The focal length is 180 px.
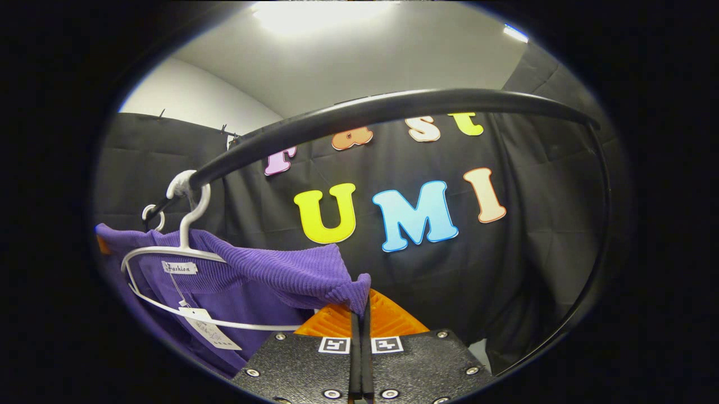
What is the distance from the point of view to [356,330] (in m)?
0.078

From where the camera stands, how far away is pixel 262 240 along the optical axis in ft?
2.904

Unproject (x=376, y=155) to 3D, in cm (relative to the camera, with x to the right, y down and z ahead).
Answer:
(8.4, -30.8, 90.4)

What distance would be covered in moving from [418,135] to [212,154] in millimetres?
1385

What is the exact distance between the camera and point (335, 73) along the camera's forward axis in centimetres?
186.7

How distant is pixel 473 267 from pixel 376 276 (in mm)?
465

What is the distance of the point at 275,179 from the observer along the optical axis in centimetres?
97.9

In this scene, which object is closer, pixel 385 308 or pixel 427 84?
pixel 385 308

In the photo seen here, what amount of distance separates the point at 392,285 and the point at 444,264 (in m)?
0.262

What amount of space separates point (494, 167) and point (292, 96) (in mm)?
2918

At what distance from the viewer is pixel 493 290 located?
0.635 m

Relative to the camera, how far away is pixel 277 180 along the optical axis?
3.201ft

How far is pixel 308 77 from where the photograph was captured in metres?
1.857

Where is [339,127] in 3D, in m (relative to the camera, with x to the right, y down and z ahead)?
(-0.012, -0.049, 0.090)

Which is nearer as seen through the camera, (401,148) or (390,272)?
(390,272)

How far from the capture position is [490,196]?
0.726m

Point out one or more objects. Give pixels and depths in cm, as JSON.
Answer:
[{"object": "purple sweater", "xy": [269, 269], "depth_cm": 11.5}, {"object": "rail", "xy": [364, 112], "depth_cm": 8.3}]

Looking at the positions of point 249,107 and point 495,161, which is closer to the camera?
point 495,161
